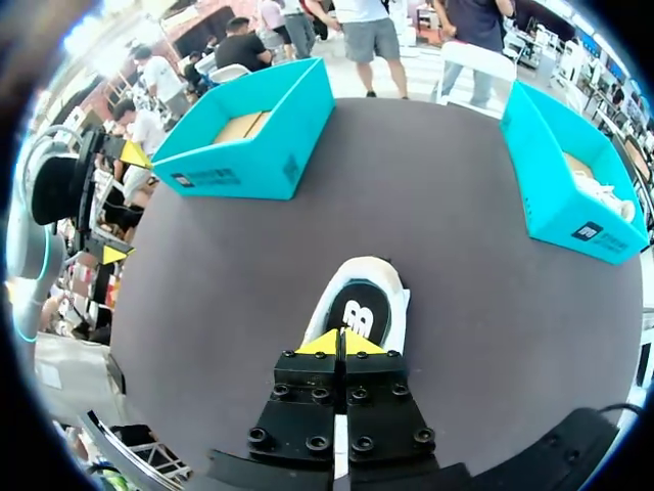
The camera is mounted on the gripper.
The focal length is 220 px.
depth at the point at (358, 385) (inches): 2.8
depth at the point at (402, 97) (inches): 61.8
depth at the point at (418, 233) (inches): 11.6
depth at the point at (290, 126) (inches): 11.6
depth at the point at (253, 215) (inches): 14.2
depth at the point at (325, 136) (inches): 15.7
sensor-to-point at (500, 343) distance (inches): 8.5
